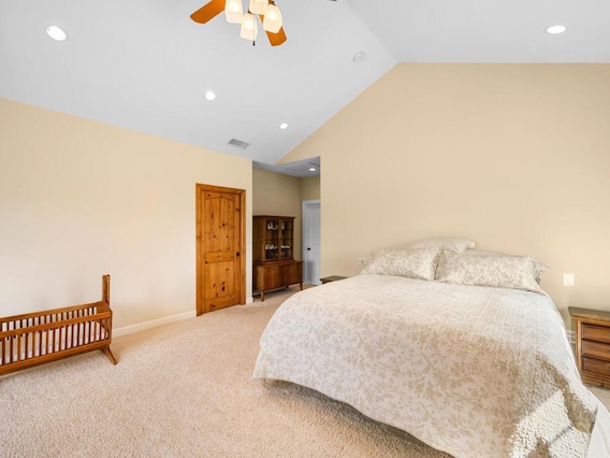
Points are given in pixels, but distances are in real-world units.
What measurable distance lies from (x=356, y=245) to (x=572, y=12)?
9.83ft

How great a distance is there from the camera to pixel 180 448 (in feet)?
5.35

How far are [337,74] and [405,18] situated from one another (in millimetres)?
1004

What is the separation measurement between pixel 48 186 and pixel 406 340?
3.51 meters

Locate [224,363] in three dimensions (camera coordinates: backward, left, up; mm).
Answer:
(-2686, 751, -1262)

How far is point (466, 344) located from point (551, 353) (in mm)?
349

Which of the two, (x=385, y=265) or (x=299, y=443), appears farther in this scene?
(x=385, y=265)

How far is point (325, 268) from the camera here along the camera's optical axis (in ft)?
14.9

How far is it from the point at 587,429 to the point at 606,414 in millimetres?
579

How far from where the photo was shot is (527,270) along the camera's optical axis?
265 cm

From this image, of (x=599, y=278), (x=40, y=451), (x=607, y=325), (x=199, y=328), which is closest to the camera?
(x=40, y=451)

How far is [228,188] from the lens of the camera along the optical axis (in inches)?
180

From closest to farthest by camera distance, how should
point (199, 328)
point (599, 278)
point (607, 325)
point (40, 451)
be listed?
point (40, 451) → point (607, 325) → point (599, 278) → point (199, 328)

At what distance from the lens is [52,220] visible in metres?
2.83

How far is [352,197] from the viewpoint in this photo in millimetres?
4277

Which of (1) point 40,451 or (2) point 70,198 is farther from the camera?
(2) point 70,198

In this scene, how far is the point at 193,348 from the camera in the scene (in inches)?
119

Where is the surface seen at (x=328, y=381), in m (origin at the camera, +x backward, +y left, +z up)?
(-1.93, -0.15, -1.01)

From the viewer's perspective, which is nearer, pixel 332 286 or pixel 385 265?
pixel 332 286

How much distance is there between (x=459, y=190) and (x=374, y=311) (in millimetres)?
2284

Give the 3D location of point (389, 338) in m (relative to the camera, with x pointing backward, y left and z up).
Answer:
(-1.72, -0.49, -0.64)

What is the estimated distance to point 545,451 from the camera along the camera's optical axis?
1.22 meters

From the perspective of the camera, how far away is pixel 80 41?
7.63 ft
